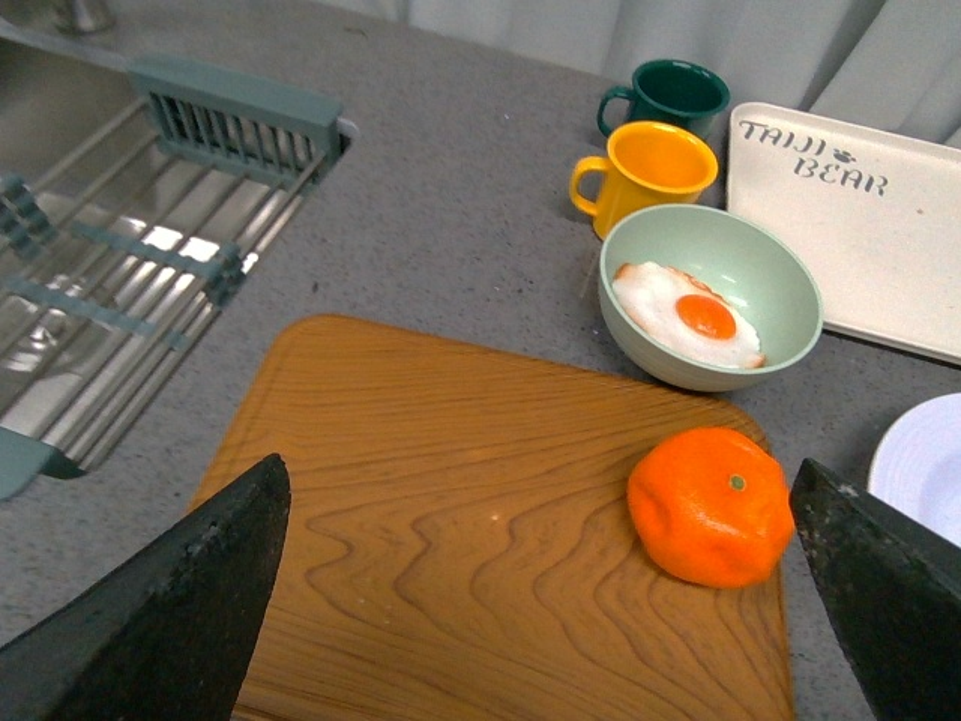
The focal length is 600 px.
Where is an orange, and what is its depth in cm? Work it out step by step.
Location: (712, 517)
Opposite edges: (691, 429), (730, 586)
Size in pixels = √((730 − 691)² + (586 − 429)²) = 162 px
True size ≈ 7.2 cm
Depth = focal length × true size ÷ size in pixels = 600 × 7.2 ÷ 162 = 26.7 cm
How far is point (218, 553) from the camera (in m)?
0.076
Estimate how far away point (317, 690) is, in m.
0.251
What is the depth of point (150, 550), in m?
0.074
